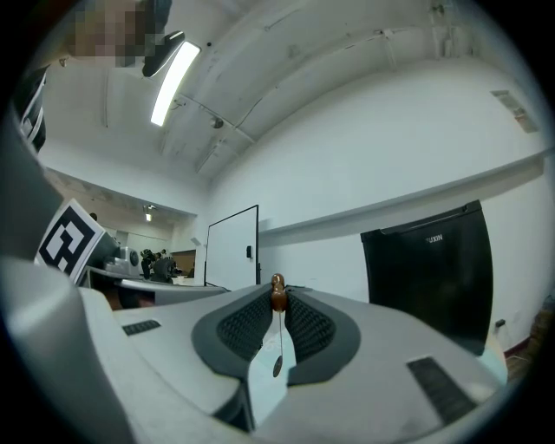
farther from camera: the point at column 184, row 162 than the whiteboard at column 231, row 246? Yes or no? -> yes
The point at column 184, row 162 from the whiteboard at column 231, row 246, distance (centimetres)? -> 257 centimetres
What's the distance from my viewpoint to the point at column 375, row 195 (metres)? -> 0.76 metres
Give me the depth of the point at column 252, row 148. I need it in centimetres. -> 197 centimetres
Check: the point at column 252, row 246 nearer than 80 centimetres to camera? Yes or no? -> no
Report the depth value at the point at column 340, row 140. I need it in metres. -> 1.01 metres
